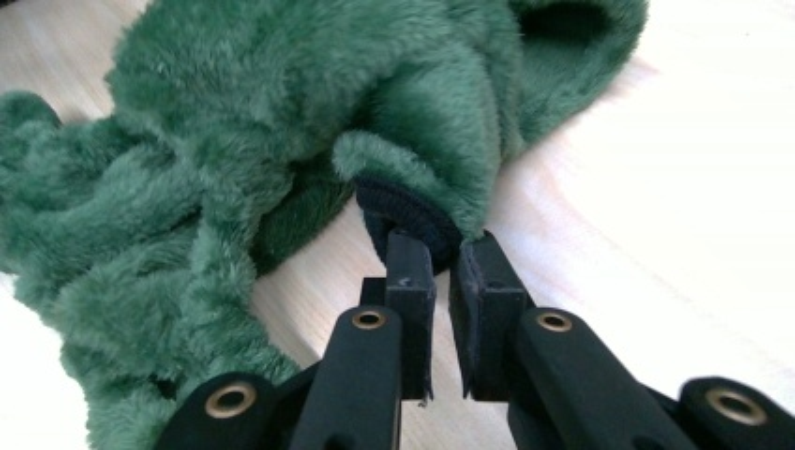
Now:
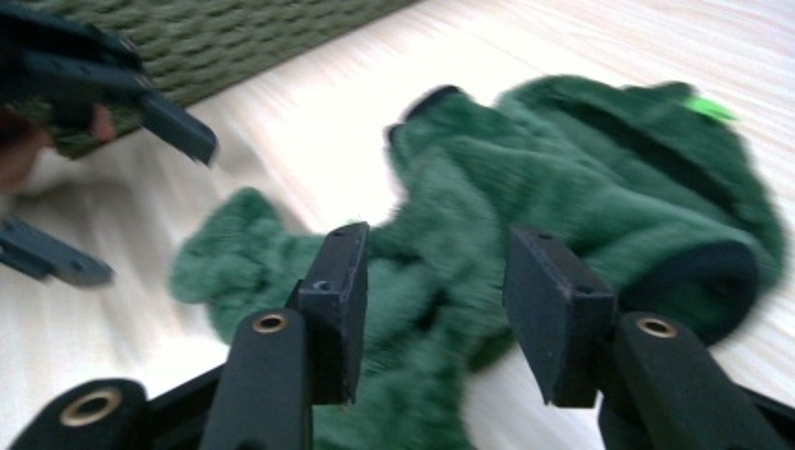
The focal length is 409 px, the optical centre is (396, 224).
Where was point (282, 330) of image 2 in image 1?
on the gripper
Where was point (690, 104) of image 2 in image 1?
out of view
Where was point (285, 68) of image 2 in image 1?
out of view
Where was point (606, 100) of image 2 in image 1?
out of view
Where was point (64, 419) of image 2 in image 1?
on the gripper
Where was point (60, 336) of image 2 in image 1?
out of view
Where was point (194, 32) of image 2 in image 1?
out of view
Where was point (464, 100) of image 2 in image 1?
out of view
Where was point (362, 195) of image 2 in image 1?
hidden
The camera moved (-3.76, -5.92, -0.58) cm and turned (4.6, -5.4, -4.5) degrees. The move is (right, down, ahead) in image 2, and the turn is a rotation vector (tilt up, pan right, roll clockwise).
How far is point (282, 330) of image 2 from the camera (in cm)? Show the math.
Same point in image 1: it moves with the camera, so can't triangulate
Depth: about 6.5 cm
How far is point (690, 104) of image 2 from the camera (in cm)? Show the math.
Same point in image 1: out of view, so can't triangulate
Depth: about 19.0 cm
